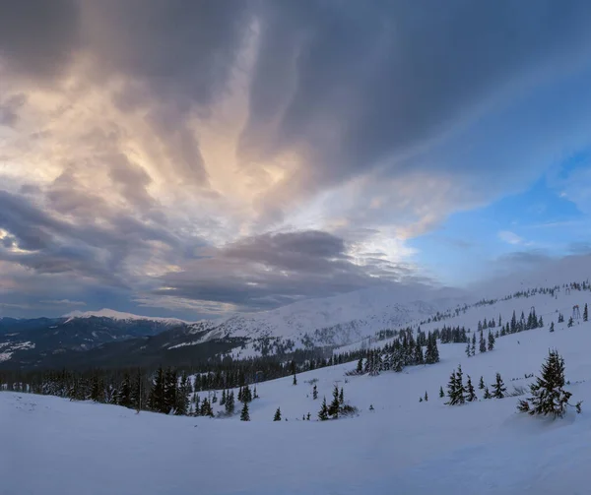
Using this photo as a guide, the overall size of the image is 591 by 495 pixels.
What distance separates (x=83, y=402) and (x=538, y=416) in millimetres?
33102

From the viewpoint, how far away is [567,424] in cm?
1611

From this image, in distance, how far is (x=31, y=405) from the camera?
21953mm

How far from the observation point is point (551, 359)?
21016mm

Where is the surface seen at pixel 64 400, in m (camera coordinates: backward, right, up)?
(-28.16, -18.90, -12.49)

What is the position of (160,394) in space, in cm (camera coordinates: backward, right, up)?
(-5219, -2054, -2226)

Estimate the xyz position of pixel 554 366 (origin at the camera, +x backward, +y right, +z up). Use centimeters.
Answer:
(-1997, 1501, -692)

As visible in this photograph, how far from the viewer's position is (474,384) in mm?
79812

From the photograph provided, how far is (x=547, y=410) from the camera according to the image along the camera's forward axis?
17766 mm

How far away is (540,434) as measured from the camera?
15.5 meters

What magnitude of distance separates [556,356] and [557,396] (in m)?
4.27

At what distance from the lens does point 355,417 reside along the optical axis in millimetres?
31000

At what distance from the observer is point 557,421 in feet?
55.5

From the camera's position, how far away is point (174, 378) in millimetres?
54375
